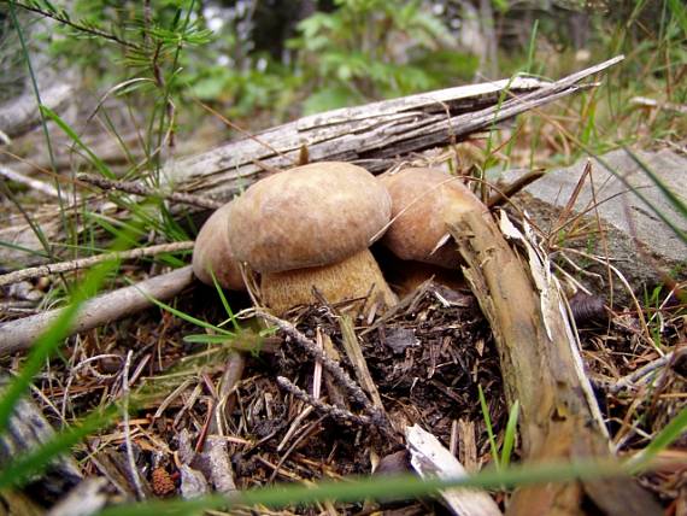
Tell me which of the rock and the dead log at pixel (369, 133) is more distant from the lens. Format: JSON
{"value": "dead log"}
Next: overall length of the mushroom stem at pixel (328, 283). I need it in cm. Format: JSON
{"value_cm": 7.1}
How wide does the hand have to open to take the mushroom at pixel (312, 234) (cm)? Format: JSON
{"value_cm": 8.0}
